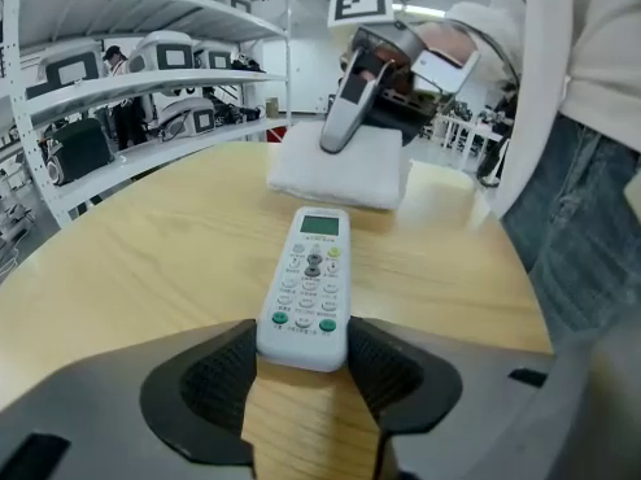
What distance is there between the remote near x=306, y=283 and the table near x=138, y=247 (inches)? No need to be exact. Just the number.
7
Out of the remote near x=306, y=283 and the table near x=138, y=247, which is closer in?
remote
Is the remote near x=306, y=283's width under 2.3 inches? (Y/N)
Y.
